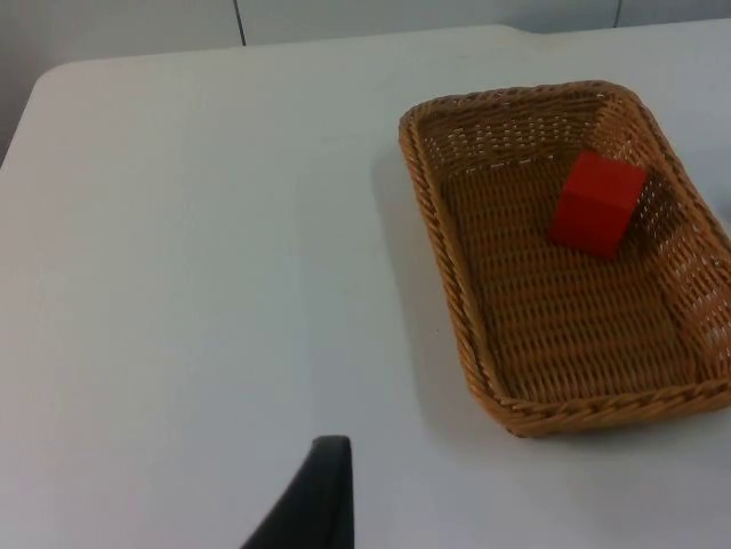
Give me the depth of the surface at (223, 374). About 481 millimetres
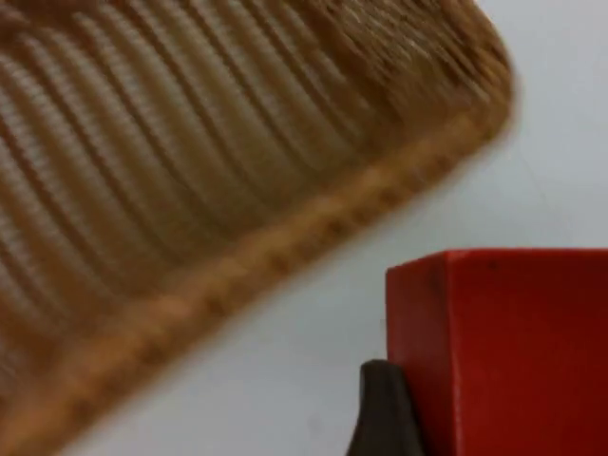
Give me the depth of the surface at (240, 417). About 368 millimetres
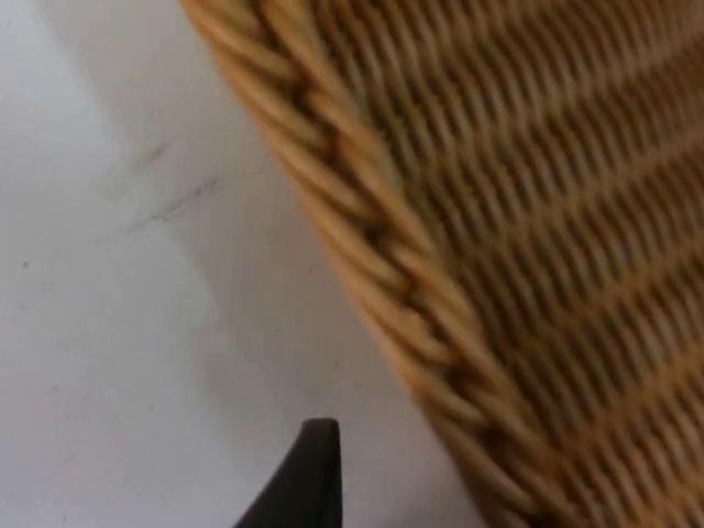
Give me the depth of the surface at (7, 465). About 141 millimetres
